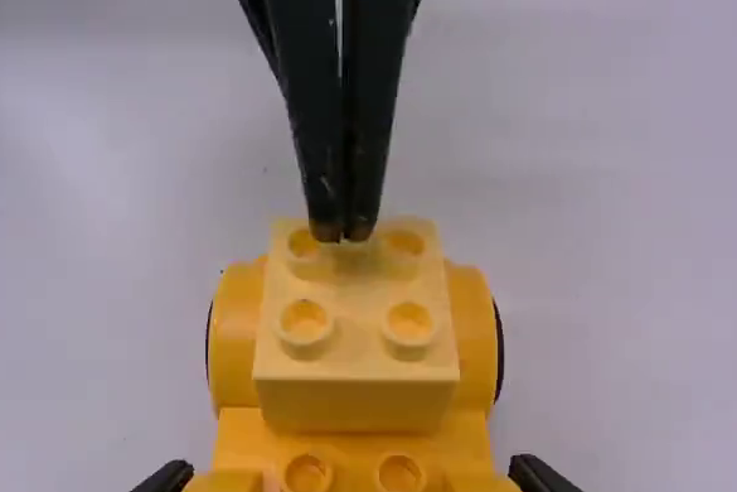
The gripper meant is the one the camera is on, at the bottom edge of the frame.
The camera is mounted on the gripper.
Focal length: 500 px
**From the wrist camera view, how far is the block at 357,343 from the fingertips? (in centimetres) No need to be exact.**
~3 centimetres

